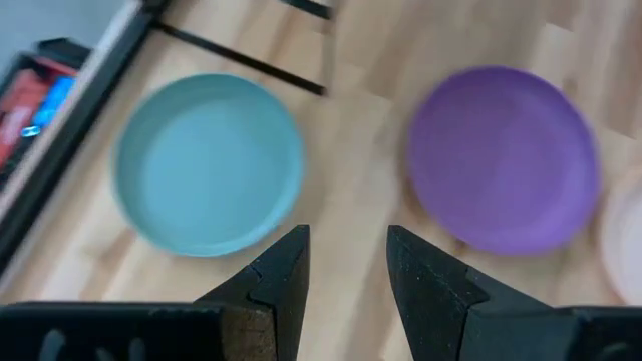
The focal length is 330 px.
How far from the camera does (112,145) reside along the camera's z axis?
1.108 feet

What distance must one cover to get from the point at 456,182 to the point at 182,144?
29.0 centimetres

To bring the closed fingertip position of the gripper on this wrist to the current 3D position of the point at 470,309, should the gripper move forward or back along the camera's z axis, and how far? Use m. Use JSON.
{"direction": "back", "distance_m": 0.051}

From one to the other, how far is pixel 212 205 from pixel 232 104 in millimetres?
109

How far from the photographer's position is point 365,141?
34.9 centimetres

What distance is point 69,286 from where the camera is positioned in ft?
1.018

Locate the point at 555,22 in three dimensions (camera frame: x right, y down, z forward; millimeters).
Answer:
(280, -194, 388)

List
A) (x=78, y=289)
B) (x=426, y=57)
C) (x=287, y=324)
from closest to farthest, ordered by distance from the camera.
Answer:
(x=287, y=324)
(x=78, y=289)
(x=426, y=57)

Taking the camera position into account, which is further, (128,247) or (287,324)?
(128,247)

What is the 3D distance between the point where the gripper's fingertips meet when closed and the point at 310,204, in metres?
0.226

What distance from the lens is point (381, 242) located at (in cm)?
33.0

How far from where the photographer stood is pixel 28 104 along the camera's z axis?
31.70 inches

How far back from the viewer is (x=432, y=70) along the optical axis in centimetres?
36.9

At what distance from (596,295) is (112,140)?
52.3 cm

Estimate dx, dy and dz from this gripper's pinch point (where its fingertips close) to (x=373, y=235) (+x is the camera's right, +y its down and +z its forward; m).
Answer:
(0.041, 0.034, 0.221)

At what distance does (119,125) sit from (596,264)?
0.519 m

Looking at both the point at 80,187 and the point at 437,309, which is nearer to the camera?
the point at 437,309

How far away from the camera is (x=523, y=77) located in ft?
1.148

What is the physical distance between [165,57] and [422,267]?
0.381 m

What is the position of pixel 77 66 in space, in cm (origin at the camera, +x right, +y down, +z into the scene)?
(-62.9, -29.9, 82.4)

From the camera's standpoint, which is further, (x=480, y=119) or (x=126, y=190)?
(x=480, y=119)

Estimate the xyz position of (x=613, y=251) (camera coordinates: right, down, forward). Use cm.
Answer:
(29.9, 7.0, 33.2)

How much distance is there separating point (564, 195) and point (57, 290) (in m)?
0.517

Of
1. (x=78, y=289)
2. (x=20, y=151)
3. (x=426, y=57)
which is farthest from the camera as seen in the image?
(x=20, y=151)

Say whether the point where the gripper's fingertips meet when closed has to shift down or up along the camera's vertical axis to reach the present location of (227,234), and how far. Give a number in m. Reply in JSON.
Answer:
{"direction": "down", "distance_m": 0.031}

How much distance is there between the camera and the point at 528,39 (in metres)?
0.382

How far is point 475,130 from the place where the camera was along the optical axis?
351 mm
